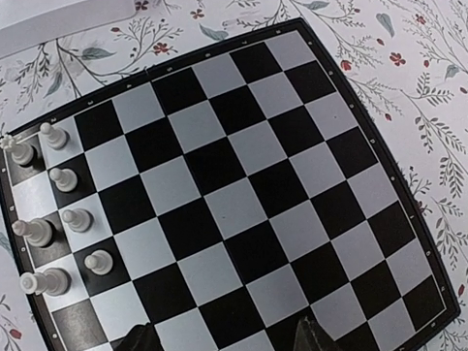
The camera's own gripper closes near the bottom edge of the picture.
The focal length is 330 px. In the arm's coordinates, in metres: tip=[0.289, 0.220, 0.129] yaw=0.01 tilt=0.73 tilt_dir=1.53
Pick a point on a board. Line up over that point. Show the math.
Board: pixel (243, 190)
Where the gripper would land: (216, 303)
Error right in the image ≈ 0.019 m
Error up in the image ≈ 0.072 m
Image right, in the arm's axes = (cos(yaw), sin(yaw)) = (cos(0.01), sin(0.01)) = (1.000, 0.010)
Image up, in the arm's axes = (-sin(yaw), cos(yaw)) = (-0.010, 1.000)
Move = error right · image right + error up · image up = 0.019 · (1.000, 0.010) + 0.072 · (-0.010, 1.000) = (0.018, 0.072) m
Goal = tip + move = (0.289, 0.220) + (0.018, 0.072) = (0.307, 0.292) m
Length of the move = √(0.018² + 0.072²) = 0.074 m
Already lined up (within 0.02 m)? 0.074 ≥ 0.02, so no
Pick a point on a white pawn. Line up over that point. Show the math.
White pawn: pixel (65, 178)
Where the gripper would land: (216, 303)
Error right in the image ≈ -0.099 m
Error up in the image ≈ 0.078 m
Image right, in the arm's axes = (cos(yaw), sin(yaw)) = (cos(0.01), sin(0.01)) = (1.000, 0.010)
Image up, in the arm's axes = (-sin(yaw), cos(yaw)) = (-0.010, 1.000)
Move = error right · image right + error up · image up = -0.099 · (1.000, 0.010) + 0.078 · (-0.010, 1.000) = (-0.100, 0.077) m
Goal = tip + move = (0.289, 0.220) + (-0.100, 0.077) = (0.189, 0.297) m
Length of the move = √((-0.100)² + 0.077²) = 0.126 m
Already lined up (within 0.02 m)? 0.126 ≥ 0.02, so no
